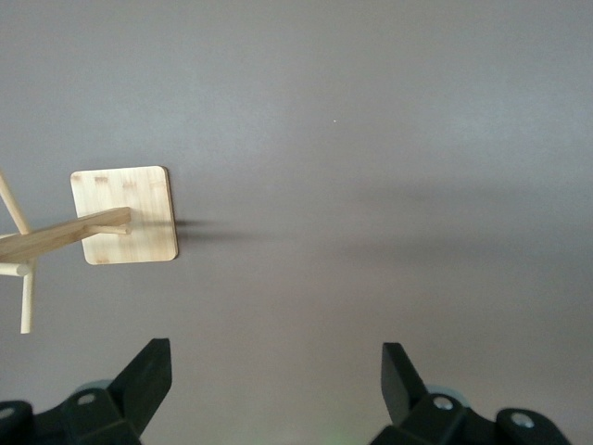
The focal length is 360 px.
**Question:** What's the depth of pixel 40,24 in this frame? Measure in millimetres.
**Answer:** Looks like 554 millimetres.

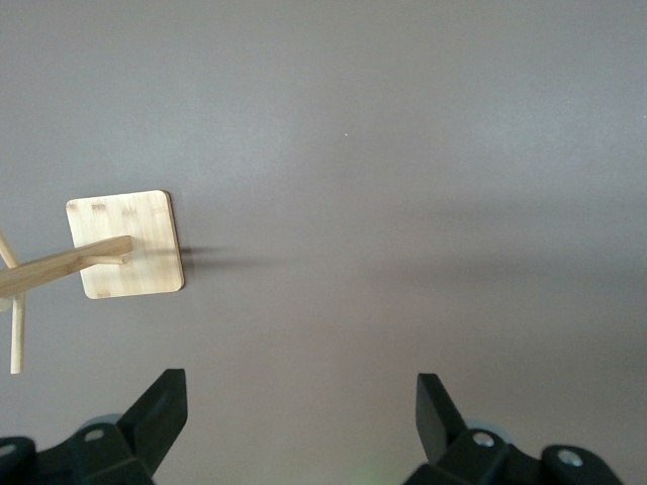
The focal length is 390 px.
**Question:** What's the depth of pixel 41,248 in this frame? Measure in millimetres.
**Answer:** Looks like 620 millimetres.

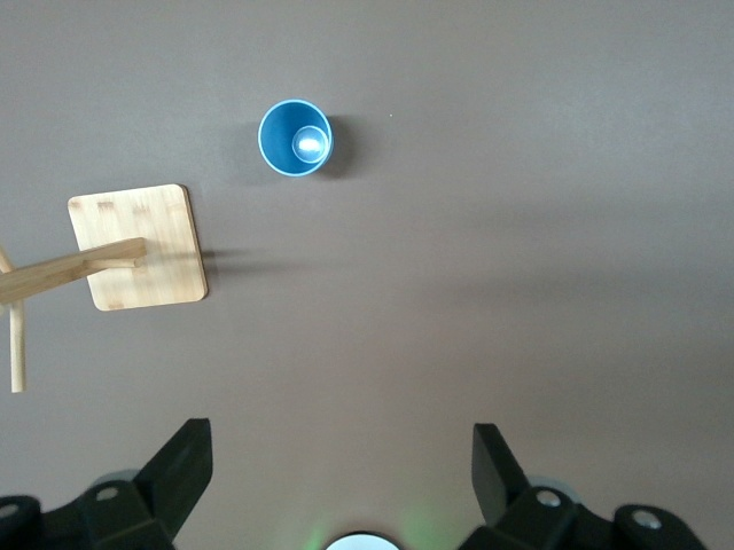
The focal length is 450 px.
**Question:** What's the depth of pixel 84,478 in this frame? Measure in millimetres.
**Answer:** Looks like 696 millimetres.

